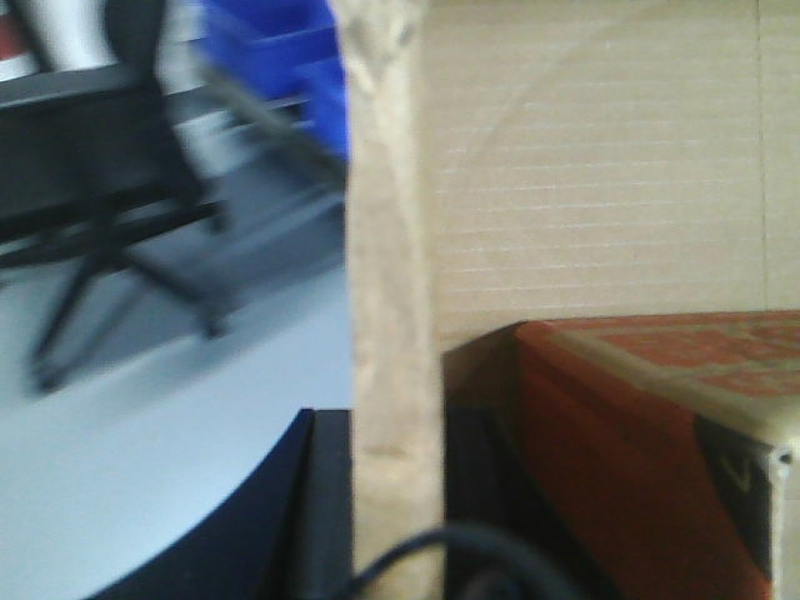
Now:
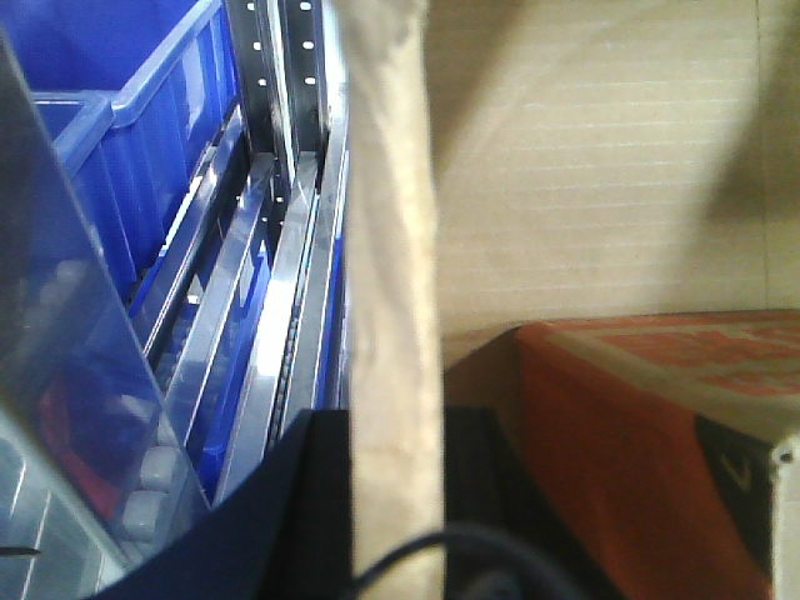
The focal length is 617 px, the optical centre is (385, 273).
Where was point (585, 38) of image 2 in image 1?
[586, 37]
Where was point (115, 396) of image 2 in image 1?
moved
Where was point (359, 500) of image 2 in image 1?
moved
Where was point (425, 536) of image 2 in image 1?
moved
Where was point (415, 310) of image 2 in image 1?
moved
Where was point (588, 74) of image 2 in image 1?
[588, 74]
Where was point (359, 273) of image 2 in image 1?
moved
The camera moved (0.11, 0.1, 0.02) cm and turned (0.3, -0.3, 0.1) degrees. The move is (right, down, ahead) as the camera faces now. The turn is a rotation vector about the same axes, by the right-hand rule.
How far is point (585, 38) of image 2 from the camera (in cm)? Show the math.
In image 1: (586, 37)
Lens distortion: small
Corrected for the turn = (586, 37) rotated by (-0.3, 0.3, -0.1) degrees = (589, 40)
Shift in x = 589 - 585 = 4 px, too small to triangulate
Depth ≈ 23.9 cm
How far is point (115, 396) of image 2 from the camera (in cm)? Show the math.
In image 1: it moved, so can't triangulate
Depth ≈ 18.7 cm
